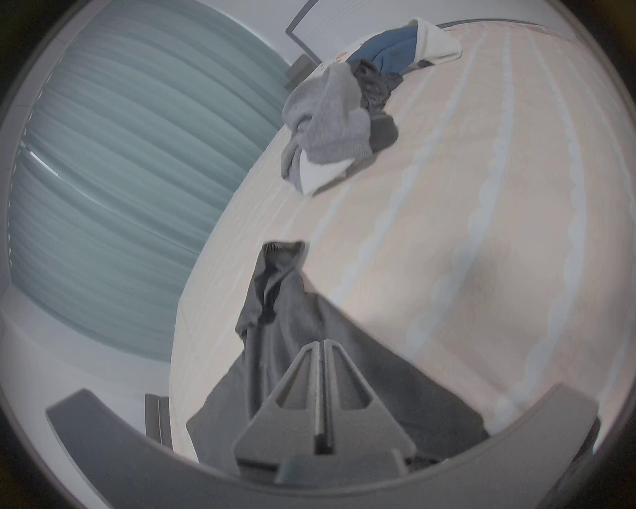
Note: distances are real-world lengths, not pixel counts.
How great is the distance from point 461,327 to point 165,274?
1.76 metres

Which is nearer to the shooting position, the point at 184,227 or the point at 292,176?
the point at 292,176

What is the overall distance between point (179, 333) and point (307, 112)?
3.322 ft

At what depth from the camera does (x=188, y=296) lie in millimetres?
745

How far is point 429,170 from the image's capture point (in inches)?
5.37

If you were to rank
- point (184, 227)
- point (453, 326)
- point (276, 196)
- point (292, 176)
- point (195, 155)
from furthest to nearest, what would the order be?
point (184, 227) → point (195, 155) → point (276, 196) → point (292, 176) → point (453, 326)

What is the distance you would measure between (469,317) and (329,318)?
0.10 meters

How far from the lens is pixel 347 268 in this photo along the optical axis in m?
0.16

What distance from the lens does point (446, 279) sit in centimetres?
9.8

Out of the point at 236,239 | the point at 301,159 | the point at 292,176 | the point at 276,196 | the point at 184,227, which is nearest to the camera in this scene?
the point at 301,159

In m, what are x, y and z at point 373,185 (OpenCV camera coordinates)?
(0.063, -0.079, 0.180)

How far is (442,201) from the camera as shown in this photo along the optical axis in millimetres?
119

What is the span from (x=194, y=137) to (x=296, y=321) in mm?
1413

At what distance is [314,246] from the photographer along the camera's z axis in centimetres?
20.4

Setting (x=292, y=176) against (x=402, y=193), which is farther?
(x=292, y=176)

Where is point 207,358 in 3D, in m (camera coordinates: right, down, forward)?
(-0.239, 0.226, 0.300)

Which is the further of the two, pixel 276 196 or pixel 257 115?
pixel 257 115

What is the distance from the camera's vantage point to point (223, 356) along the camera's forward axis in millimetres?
255

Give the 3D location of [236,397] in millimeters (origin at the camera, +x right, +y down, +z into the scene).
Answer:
(-110, 193, 177)

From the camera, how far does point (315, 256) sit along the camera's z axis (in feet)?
0.64

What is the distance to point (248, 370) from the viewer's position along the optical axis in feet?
0.56

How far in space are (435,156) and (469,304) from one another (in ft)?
0.46

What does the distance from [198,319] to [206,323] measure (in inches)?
4.10
